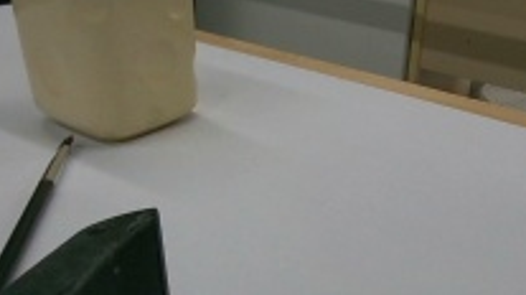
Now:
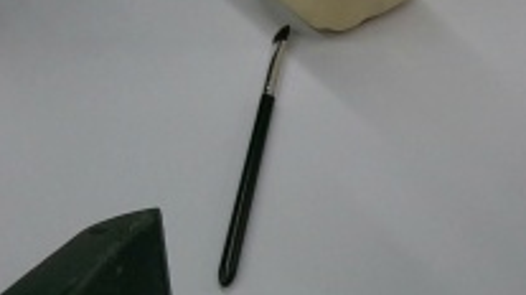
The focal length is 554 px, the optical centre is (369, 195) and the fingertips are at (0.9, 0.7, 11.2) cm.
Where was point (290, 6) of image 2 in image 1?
[75, 126]
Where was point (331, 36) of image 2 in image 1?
[116, 144]
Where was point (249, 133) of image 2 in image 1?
[21, 212]
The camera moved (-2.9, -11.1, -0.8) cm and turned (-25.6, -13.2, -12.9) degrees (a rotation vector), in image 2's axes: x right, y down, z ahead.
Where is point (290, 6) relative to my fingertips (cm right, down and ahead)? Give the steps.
In image 1: (75, 126)
Lens distortion: small
Corrected for the turn = (75, 126) rotated by (25.6, 13.2, 12.9) degrees = (238, -200)
Parallax in y = -200 - 6 = -206 px
Pixels from centre = -200 - 195 = -395 px
Depth = (focal length * move down - pixels from centre * move ahead) / parallax = (554 * (-11.1) - (-395) * (-0.8)) / (-206) = (-6149.4 - 316) / (-206) = -6465.4 / (-206) = 31.4 cm
Right of the camera = (x - centre x) * depth / focal length = (290 - 369) * 31.4 / 554 = -4.5 cm
Down from the camera = (y - centre y) * depth / focal length = (6 - 195) * 31.4 / 554 = -10.7 cm
From the fingertips = (right, down, depth) - fingertips = (-4.5, -10.7, 31.4) - (0.9, 0.7, 11.2) = (-5.4, -11.4, 20.2) cm
Between the fingers? no
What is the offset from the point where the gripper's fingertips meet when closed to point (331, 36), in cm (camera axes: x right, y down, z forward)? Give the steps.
In image 1: (116, 144)
Lens distortion: small
Corrected for the turn = (116, 144) rotated by (25.6, 13.2, 12.9) degrees = (278, -170)
Parallax in y = -170 - 36 = -206 px
Pixels from centre = -170 - 195 = -365 px
Depth = (focal length * move down - pixels from centre * move ahead) / parallax = (554 * (-11.1) - (-365) * (-0.8)) / (-206) = (-6149.4 - 292) / (-206) = -6441.4 / (-206) = 31.3 cm
Right of the camera = (x - centre x) * depth / focal length = (331 - 369) * 31.3 / 554 = -2.1 cm
Down from the camera = (y - centre y) * depth / focal length = (36 - 195) * 31.3 / 554 = -9.0 cm
From the fingertips = (right, down, depth) - fingertips = (-2.1, -9.0, 31.3) - (0.9, 0.7, 11.2) = (-3.0, -9.7, 20.1) cm
Between the fingers? no
